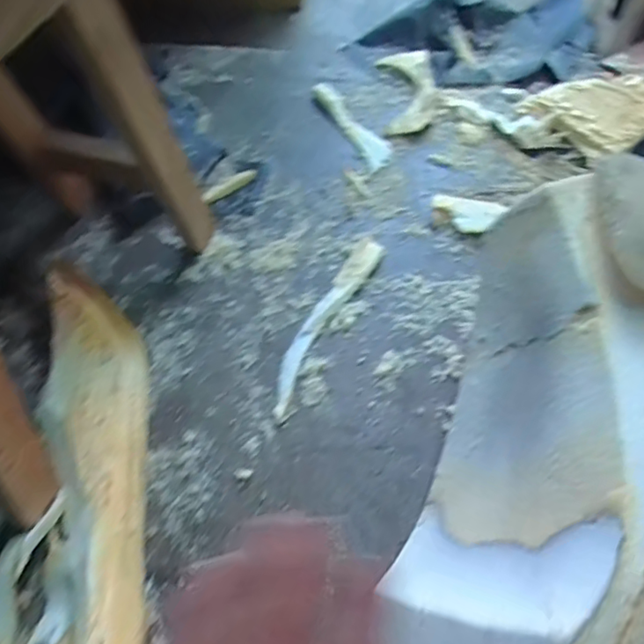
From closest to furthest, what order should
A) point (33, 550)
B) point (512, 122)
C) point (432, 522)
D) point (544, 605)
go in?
point (544, 605), point (432, 522), point (33, 550), point (512, 122)

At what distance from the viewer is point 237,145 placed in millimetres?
956

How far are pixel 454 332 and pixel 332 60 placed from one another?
1.967 ft

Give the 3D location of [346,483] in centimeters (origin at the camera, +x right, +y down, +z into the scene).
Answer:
(2.6, 17.3, 63.5)

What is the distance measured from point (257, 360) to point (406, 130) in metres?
0.45

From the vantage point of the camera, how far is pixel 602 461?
38.0cm

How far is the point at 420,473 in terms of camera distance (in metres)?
0.63

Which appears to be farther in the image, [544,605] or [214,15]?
[214,15]

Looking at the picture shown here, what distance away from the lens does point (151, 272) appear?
0.81 m

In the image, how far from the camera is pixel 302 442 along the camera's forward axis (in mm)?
665

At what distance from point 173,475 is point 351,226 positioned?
1.349 feet

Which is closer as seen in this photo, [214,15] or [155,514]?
[155,514]

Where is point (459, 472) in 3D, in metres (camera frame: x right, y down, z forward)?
(0.121, 0.131, 0.519)

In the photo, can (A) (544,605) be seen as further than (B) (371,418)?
No

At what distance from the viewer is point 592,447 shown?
15.41 inches

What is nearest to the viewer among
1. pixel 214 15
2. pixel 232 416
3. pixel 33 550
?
pixel 33 550

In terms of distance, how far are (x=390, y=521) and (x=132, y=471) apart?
10.91 inches

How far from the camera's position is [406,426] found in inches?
26.07

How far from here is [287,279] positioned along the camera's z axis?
789mm

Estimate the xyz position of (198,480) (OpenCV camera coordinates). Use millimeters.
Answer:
(-134, 172, 642)

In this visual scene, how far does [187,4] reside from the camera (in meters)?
1.47

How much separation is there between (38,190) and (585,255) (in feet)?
2.37

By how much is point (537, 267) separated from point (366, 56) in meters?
0.71
